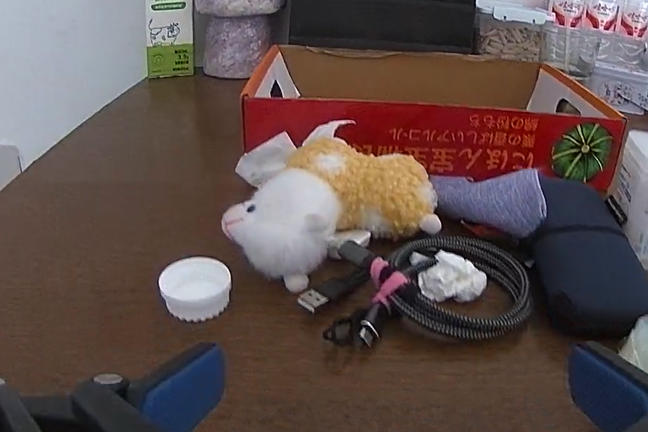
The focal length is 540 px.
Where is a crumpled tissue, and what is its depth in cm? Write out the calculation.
Pixel: (450, 276)
Opposite edges: (432, 266), (474, 300)
Apparent size = √((474 - 432)² + (300 - 266)²) = 54 px
Physical size ≈ 3.2 cm
Distance = focal length × physical size / apparent size = 540 × 3.2 / 54 = 32.0 cm
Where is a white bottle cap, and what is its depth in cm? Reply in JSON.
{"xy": [194, 288], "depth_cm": 27.6}
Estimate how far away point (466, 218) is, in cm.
37.3
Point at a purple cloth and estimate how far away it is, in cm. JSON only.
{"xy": [495, 195], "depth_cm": 34.6}
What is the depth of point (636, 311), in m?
0.276
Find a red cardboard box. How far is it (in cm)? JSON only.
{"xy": [431, 145], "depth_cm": 43.3}
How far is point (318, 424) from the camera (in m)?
0.224
